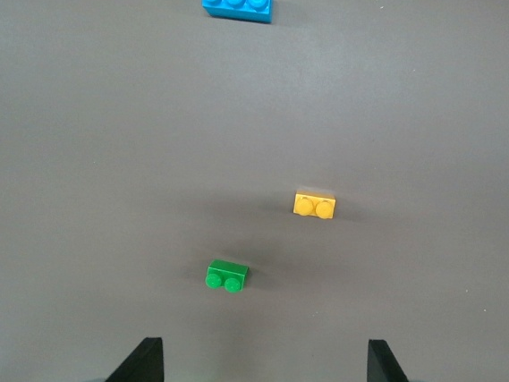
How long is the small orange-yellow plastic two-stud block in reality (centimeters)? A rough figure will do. 6 centimeters
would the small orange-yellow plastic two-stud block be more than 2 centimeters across Yes
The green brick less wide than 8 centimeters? Yes
